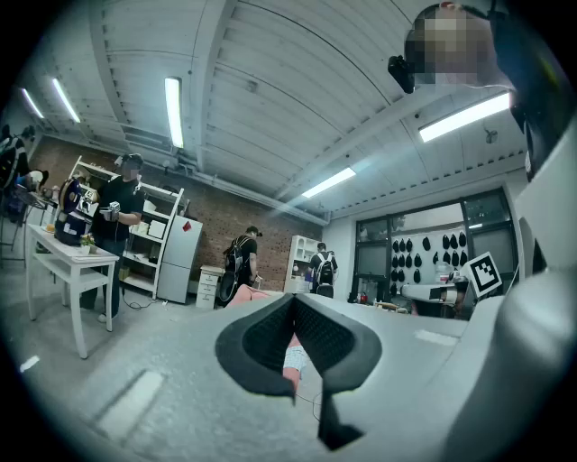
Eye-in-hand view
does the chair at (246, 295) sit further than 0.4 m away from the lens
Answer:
Yes
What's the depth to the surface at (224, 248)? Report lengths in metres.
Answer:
2.75 m
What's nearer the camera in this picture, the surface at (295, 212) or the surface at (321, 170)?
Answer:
The surface at (321, 170)
